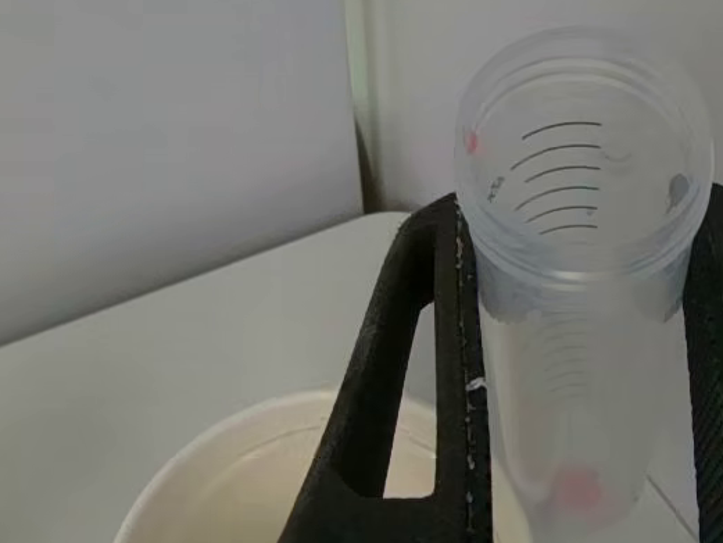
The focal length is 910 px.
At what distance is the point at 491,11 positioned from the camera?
26.9cm

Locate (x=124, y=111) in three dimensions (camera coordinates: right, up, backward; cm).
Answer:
(-7.6, 5.2, -31.1)

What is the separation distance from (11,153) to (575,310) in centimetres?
23.7

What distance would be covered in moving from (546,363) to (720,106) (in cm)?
9.2

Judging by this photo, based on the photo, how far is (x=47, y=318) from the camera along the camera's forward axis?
35.3cm

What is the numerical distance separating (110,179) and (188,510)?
0.571 feet

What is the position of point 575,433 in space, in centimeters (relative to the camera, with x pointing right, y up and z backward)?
(3.3, -2.5, -13.6)

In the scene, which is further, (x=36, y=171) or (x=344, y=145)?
(x=344, y=145)

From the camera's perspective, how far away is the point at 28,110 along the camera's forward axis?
0.297 metres

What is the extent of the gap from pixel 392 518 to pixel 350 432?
0.040ft

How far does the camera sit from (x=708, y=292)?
10.2 cm

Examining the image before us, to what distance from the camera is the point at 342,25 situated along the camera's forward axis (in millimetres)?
325

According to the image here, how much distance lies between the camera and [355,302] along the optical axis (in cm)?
33.4

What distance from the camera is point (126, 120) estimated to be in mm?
313

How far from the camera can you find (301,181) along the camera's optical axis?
360mm

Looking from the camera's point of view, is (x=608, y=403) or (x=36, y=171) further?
(x=36, y=171)

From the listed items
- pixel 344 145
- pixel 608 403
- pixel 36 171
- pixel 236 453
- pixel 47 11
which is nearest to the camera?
pixel 608 403

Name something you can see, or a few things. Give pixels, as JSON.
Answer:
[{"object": "nearly empty test tube", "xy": [582, 150]}]
